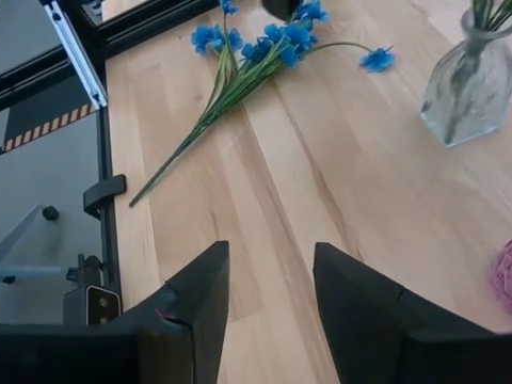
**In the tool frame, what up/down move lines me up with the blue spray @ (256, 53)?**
6.9 cm up.

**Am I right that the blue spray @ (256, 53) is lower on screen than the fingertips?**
No.

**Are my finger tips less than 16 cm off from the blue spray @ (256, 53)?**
No.

